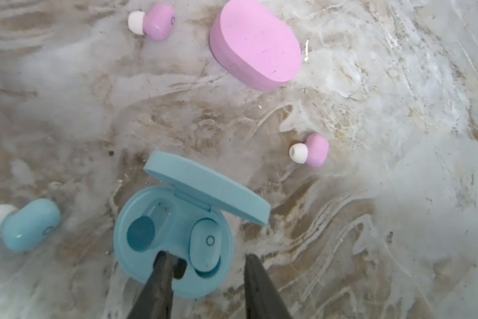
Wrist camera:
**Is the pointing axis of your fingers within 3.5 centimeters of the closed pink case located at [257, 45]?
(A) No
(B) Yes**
(A) No

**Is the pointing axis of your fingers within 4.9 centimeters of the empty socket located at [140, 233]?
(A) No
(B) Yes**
(B) Yes

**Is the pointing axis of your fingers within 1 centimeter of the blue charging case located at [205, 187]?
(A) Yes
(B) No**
(B) No

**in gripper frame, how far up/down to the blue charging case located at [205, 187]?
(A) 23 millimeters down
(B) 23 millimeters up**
(B) 23 millimeters up

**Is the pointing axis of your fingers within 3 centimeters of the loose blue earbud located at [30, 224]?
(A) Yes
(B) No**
(B) No

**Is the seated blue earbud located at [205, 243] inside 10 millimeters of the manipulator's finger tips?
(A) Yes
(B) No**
(B) No

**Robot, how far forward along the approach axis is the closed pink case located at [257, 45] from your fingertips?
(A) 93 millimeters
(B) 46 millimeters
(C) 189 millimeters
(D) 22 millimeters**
(A) 93 millimeters

